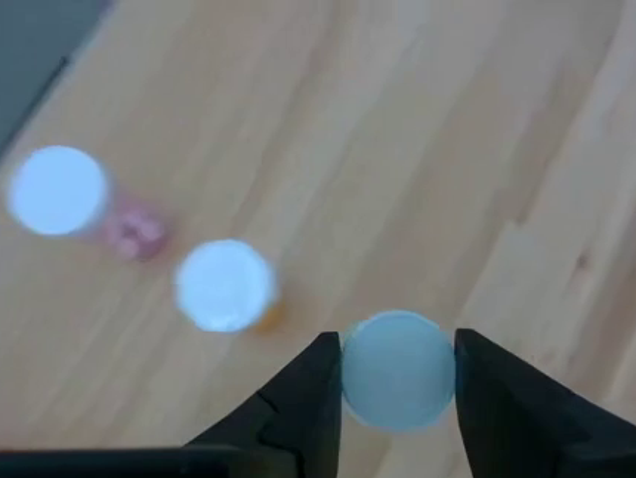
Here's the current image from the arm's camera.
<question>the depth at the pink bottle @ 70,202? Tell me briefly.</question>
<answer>Approximately 0.134 m.</answer>
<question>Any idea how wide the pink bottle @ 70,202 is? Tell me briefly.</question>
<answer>About 0.021 m, judging by the image.</answer>
